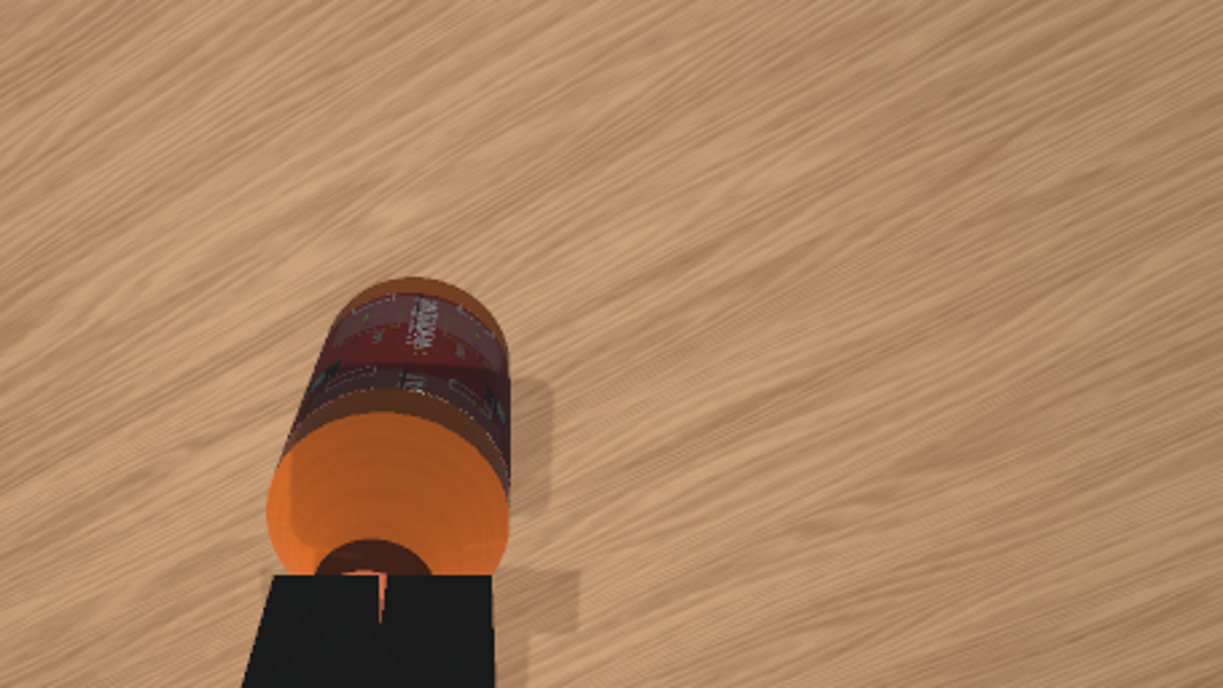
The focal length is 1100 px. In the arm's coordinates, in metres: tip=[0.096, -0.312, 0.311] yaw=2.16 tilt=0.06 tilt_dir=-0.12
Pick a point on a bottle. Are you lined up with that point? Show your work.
Bottle: pixel (399, 442)
Where the gripper would land: (468, 125)
Error right in the picture ≈ -0.013 m
Error up in the picture ≈ -0.056 m
Picture right, in the arm's axes = (cos(yaw), sin(yaw)) = (cos(2.16), sin(2.16)) = (-0.556, 0.831)
Picture up, in the arm's axes = (-sin(yaw), cos(yaw)) = (-0.831, -0.556)
Move = error right · picture right + error up · picture up = -0.013 · (-0.556, 0.831) + (-0.056) · (-0.831, -0.556) = (0.054, 0.020) m
Goal = tip + move = (0.096, -0.312) + (0.054, 0.020) = (0.150, -0.292) m
Distance to move = √(0.054² + 0.020²) = 0.058 m
Lined up (within 0.02 m)? 0.058 ≥ 0.02, so no
